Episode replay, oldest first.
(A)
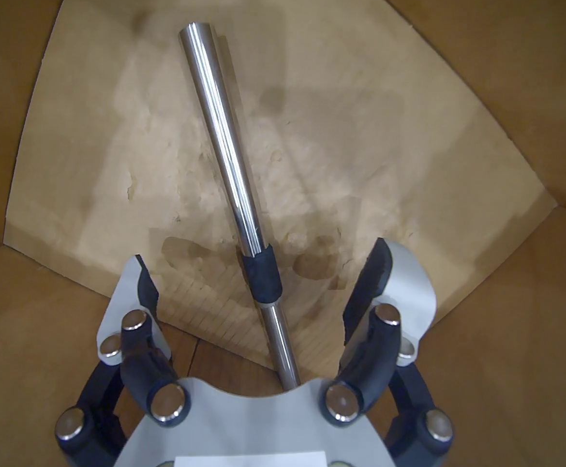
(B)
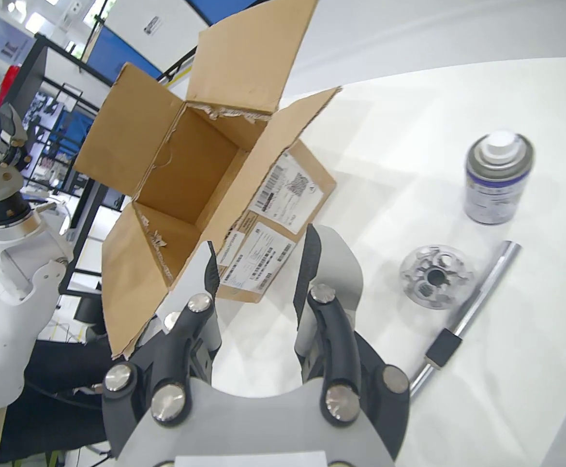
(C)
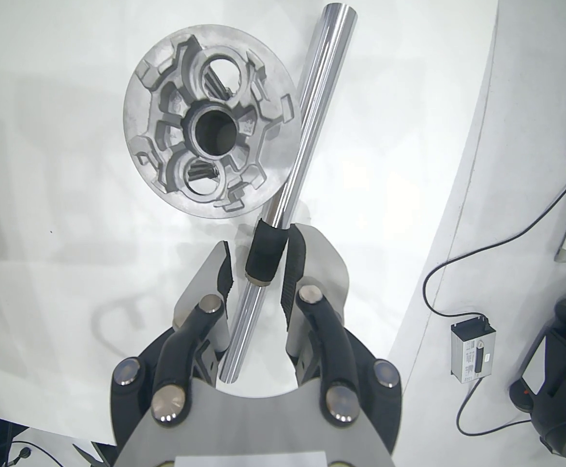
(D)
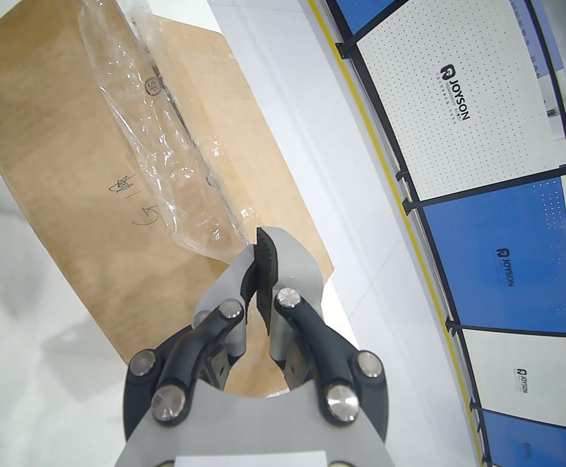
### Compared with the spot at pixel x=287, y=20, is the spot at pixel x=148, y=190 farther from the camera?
No.

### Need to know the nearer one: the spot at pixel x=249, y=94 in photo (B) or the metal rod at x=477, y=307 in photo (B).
The metal rod at x=477, y=307 in photo (B).

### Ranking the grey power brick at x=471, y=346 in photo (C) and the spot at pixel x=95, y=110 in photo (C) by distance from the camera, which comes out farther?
The grey power brick at x=471, y=346 in photo (C).

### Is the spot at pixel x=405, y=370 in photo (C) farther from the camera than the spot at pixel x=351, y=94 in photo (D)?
No.

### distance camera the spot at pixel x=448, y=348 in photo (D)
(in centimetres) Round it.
247 centimeters.

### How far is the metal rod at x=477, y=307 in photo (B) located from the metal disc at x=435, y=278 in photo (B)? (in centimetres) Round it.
6 centimeters.

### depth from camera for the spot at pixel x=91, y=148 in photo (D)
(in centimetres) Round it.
14 centimeters.

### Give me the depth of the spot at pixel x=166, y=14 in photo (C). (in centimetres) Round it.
11 centimeters.

